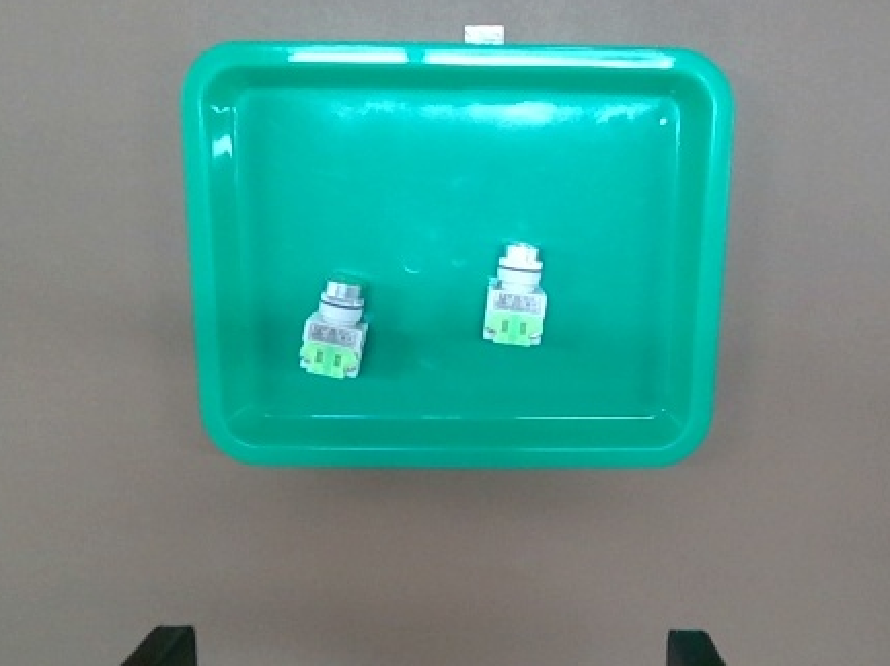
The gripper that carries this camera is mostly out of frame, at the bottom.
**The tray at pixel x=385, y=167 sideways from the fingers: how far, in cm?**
5.4 cm to the left

